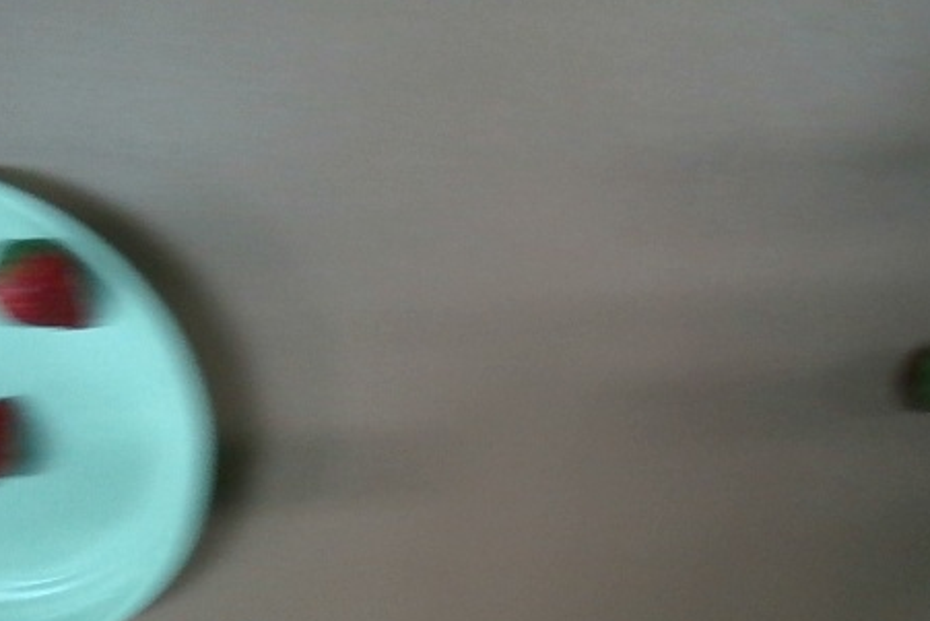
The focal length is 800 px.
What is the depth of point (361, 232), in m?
0.31
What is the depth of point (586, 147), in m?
0.31
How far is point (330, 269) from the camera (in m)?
0.32
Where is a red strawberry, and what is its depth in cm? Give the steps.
Location: (38, 285)
Endpoints: (38, 240), (38, 324)
Apparent size = 324 - 240 = 84 px
Actual size ≈ 3.1 cm
Depth = focal length × actual size / apparent size = 800 × 3.1 / 84 = 29.5 cm
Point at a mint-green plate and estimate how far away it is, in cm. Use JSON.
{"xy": [19, 568], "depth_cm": 33.8}
